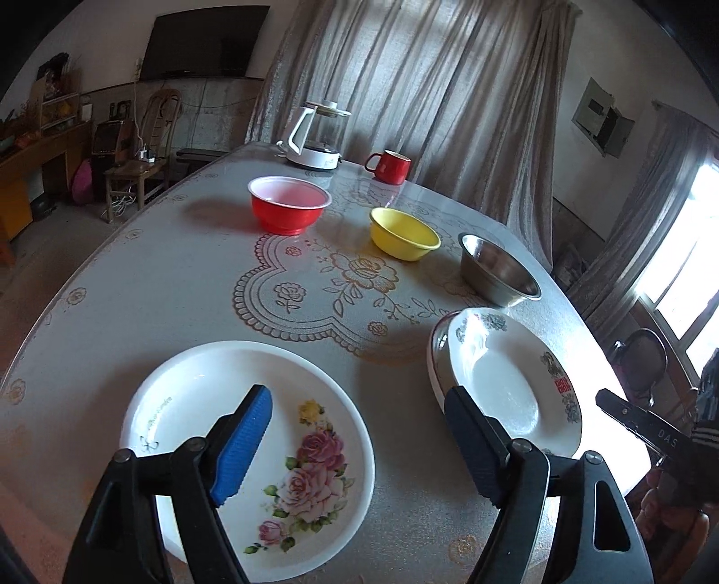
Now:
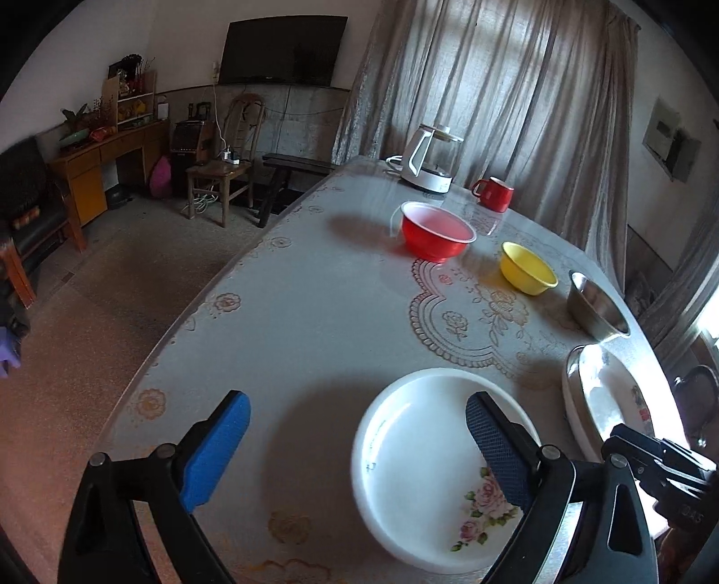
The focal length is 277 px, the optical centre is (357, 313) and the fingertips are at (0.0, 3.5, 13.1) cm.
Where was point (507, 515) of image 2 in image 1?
[324, 518]
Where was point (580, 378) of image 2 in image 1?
[448, 346]
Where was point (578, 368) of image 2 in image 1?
[447, 335]
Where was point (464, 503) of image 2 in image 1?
[264, 499]
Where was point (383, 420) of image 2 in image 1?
[167, 398]
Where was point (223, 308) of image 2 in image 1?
[72, 302]
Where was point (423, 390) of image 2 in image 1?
[209, 366]
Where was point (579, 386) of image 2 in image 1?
[446, 355]
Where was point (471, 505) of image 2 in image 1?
[273, 502]
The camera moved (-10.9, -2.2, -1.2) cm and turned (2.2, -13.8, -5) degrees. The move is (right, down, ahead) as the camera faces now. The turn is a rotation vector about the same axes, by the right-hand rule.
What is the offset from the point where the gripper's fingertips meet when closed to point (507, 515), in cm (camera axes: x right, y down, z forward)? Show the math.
In image 1: (324, 518)
Lens distortion: too large to triangulate
Estimated depth ~ 13.9 cm
Right of the camera ~ 11.0 cm
Down from the camera ~ 14.7 cm
From the fingertips = (right, down, depth) - fingertips = (11.0, 14.7, 13.9) - (0.0, 3.5, 13.1) = (11.0, 11.2, 0.8) cm
Between the fingers? no
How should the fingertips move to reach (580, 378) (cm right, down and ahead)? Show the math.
In image 1: (448, 346)
Lens distortion: too large to triangulate
Estimated depth ~ 21.6 cm
Right of the camera ~ 23.7 cm
Down from the camera ~ 6.8 cm
From the fingertips = (right, down, depth) - fingertips = (23.7, 6.8, 21.6) - (0.0, 3.5, 13.1) = (23.7, 3.3, 8.5) cm
Between the fingers? no
